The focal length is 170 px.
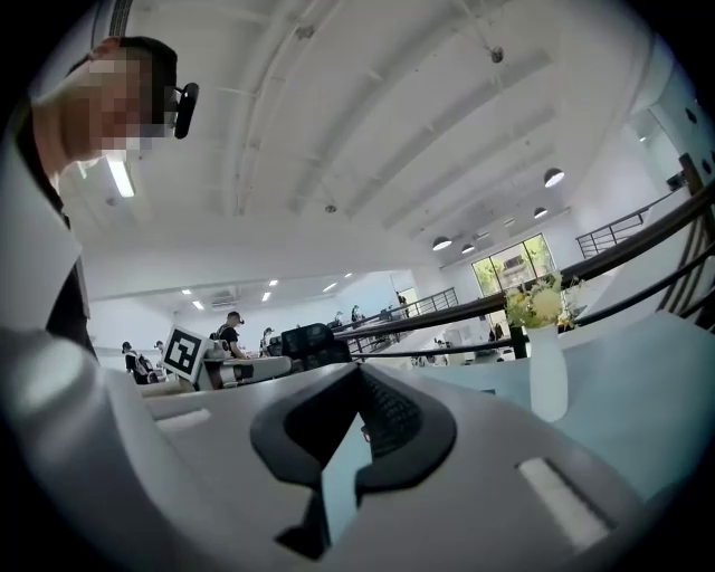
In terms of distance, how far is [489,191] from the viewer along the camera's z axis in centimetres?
380.6

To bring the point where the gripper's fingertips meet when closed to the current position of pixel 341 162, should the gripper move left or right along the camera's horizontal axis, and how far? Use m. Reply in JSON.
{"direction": "left", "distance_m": 0.351}

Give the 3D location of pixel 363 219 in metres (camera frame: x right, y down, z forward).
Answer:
(0.077, -1.784, 4.662)

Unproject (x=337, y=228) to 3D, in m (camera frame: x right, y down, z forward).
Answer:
(-0.596, -1.383, 4.238)

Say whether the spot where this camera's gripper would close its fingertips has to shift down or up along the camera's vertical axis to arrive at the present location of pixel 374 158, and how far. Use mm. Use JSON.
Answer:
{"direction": "up", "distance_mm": 2407}

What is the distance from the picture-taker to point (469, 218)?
5234mm

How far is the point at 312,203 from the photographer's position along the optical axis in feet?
11.112

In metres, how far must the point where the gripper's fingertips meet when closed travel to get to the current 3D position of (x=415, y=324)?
0.969

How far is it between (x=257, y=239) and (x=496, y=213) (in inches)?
285.16

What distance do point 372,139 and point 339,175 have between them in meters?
0.956

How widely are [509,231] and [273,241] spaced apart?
7187 millimetres

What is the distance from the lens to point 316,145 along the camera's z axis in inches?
86.24

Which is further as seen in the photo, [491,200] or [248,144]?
[491,200]

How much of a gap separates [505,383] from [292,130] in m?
3.192

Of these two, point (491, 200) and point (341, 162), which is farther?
point (491, 200)

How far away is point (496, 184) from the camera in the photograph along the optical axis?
362.0cm

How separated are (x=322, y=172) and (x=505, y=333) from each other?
8.876 metres

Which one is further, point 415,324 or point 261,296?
point 261,296

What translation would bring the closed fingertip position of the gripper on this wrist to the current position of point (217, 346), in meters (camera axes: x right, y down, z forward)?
(-0.226, 0.053, 0.109)

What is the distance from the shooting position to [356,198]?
12.451 ft

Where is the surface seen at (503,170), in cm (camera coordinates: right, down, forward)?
(376.7, -295.4, 317.7)

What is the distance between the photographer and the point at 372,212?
442.9 centimetres

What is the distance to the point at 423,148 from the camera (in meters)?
2.576

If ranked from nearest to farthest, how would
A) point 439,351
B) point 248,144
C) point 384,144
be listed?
point 439,351
point 248,144
point 384,144

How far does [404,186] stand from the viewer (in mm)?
3676

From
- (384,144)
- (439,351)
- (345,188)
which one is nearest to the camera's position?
(439,351)

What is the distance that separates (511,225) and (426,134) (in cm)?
458.3
